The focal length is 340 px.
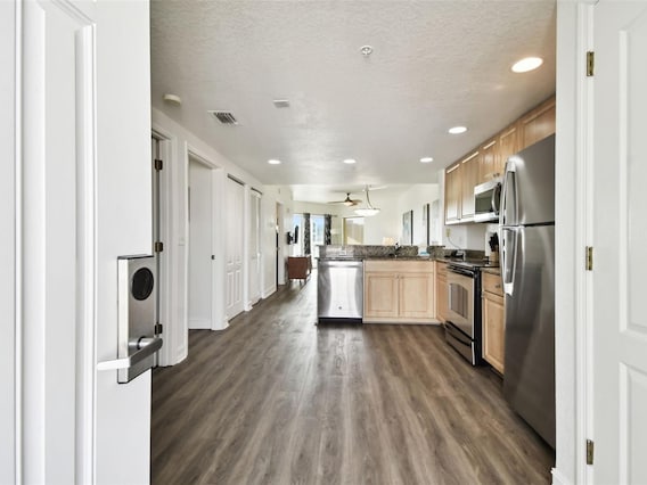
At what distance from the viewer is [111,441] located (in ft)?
2.31

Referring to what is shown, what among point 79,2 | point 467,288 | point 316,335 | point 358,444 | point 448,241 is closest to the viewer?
point 79,2

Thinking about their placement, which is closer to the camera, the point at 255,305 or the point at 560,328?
the point at 560,328

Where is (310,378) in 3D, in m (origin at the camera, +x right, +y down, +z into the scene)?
(-0.11, 1.14, 2.81)

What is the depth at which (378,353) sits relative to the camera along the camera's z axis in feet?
11.2

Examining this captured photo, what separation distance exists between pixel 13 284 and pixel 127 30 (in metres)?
0.60

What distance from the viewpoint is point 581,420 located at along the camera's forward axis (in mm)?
1351

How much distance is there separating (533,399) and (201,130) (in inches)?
135

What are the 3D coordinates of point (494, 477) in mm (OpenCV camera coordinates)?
(838, 1149, 1636)

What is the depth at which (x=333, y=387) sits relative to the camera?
2630 mm

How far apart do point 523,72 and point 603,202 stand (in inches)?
52.5

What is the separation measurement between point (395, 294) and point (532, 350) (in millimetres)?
2726

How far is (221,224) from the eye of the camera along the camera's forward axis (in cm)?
427

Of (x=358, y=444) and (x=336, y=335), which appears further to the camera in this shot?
(x=336, y=335)

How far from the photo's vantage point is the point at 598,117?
4.15 ft

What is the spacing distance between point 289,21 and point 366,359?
9.19 feet

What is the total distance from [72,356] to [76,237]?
22cm

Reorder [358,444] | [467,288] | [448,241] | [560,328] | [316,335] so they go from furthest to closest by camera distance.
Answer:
[448,241] → [316,335] → [467,288] → [358,444] → [560,328]

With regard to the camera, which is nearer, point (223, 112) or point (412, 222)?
point (223, 112)

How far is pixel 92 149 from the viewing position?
2.16ft

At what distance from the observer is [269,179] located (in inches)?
232

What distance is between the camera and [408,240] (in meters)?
9.17

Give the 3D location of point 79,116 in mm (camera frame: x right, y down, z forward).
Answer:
(-458, -236, 634)
